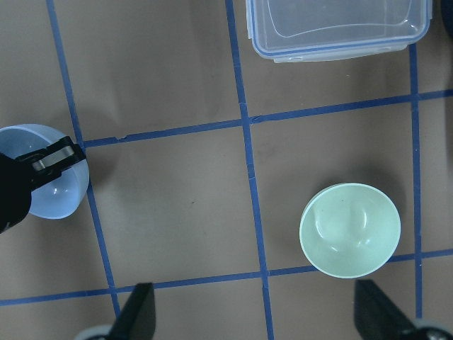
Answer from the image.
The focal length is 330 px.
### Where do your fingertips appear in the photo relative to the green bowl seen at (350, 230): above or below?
below

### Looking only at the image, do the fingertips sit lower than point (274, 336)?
no

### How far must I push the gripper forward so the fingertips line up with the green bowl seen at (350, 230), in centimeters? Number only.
33

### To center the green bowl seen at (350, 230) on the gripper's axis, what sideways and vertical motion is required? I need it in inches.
right by 7, down by 3

